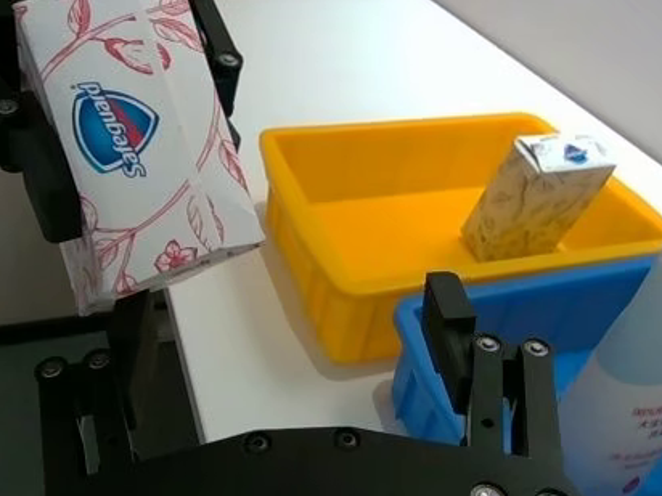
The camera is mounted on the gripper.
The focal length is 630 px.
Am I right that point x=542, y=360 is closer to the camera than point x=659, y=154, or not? Yes
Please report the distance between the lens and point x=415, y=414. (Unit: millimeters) 352 mm
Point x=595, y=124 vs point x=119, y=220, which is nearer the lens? Point x=119, y=220
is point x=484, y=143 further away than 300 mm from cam Yes
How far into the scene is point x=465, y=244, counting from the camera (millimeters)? 498 mm
